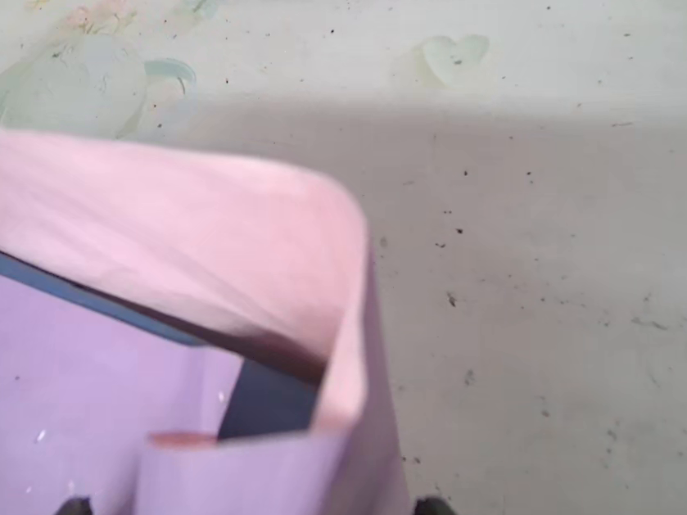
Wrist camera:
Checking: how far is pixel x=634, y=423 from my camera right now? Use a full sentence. The depth of pixel x=634, y=423 is 20.9 cm.
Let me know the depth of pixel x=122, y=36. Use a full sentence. From the lens, pixel x=122, y=36 is about 39.5 cm away.
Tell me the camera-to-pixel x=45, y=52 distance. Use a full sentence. Pixel x=45, y=52 sits 41.4 cm from the camera.
